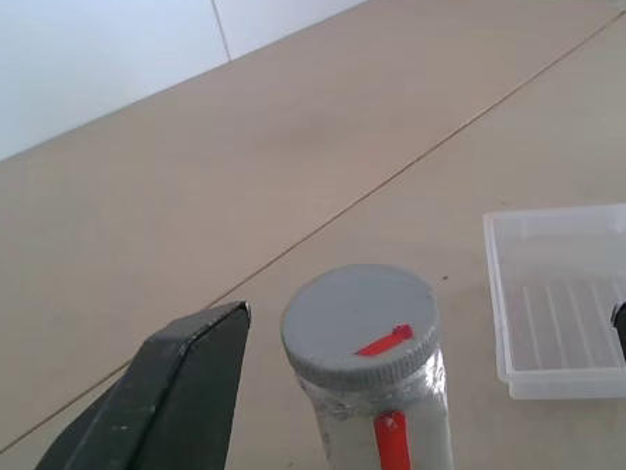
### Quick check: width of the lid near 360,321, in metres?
0.046

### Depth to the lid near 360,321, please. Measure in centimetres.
16.5

